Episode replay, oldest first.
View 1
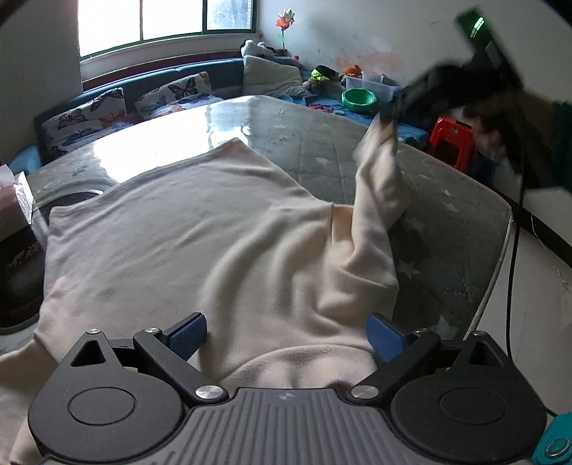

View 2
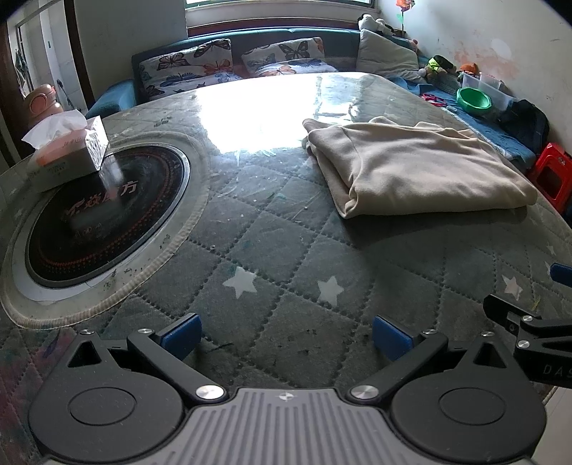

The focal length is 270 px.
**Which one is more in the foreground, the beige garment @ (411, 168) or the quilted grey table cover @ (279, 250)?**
the quilted grey table cover

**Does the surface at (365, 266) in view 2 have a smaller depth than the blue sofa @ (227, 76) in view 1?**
yep

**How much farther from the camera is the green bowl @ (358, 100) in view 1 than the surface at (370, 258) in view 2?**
59.0 in

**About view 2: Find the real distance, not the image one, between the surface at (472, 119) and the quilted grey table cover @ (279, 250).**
68.3 in

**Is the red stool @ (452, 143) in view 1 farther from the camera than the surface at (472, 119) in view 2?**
yep

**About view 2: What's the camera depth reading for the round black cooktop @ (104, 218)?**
8.8 in

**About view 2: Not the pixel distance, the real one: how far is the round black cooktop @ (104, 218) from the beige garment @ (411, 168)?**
12.2 in

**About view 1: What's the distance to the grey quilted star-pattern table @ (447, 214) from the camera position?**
10.6 in

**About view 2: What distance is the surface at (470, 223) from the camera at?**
8.2 in

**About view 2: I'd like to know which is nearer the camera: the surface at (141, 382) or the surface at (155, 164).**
the surface at (141, 382)

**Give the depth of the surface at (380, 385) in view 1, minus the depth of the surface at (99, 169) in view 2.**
-8.8 in

